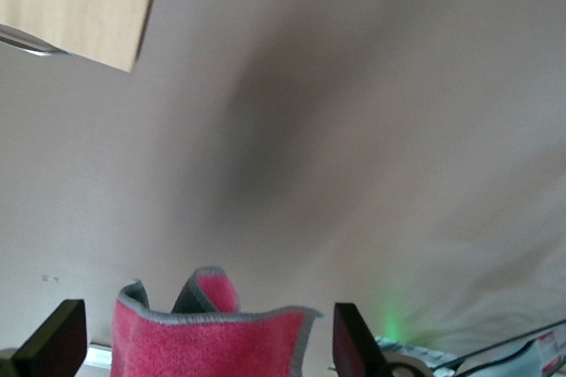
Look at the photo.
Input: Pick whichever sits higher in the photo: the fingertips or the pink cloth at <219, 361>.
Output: The fingertips.
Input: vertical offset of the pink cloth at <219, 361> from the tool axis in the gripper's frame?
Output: Down by 0.052m.
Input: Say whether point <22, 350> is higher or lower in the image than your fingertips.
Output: Lower.
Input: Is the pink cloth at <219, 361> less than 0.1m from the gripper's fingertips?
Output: Yes.
